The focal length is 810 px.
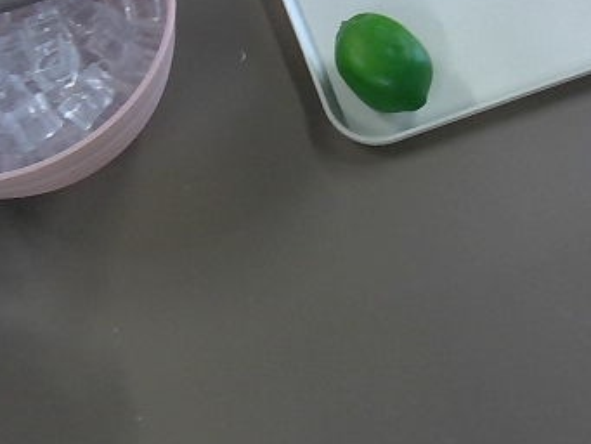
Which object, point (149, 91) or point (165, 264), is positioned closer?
point (149, 91)

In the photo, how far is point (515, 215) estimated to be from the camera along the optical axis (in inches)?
19.06

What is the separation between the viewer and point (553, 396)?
447 mm

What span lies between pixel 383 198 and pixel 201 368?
5.82 inches

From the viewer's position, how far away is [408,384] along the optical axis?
0.454 m

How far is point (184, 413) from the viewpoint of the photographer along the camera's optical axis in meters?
0.457

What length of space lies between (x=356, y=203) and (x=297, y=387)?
0.116 m

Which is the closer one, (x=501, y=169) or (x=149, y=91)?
(x=149, y=91)

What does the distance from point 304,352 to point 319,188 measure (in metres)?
0.102

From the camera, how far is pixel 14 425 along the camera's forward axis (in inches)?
18.14

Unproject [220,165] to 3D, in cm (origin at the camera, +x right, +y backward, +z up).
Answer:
(-4.7, -50.8, 3.6)

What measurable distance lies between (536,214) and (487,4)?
5.97 inches

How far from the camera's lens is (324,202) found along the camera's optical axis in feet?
1.625

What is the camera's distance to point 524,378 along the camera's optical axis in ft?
1.480

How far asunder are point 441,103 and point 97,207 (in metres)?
0.226

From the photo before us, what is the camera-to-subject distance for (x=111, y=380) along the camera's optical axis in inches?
18.35

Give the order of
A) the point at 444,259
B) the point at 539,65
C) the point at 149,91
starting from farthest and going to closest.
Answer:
1. the point at 539,65
2. the point at 444,259
3. the point at 149,91

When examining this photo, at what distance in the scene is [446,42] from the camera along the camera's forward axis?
1.726ft

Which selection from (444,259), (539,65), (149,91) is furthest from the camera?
(539,65)

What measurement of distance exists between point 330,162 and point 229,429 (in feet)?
0.560

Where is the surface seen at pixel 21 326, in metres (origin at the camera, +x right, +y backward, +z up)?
(-0.160, -0.480, -0.061)

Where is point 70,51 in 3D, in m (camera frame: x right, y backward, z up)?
(-0.131, -0.468, 0.099)

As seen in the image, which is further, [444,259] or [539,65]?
[539,65]
